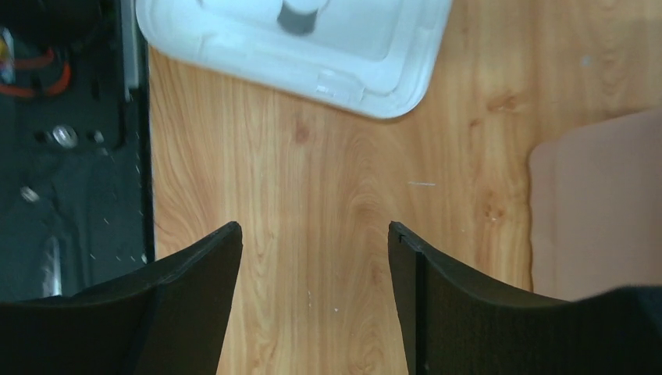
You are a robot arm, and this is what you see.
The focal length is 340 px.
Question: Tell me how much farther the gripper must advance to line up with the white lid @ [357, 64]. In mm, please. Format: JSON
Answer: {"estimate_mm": 158}

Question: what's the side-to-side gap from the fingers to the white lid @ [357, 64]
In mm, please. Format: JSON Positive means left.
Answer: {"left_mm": -28}

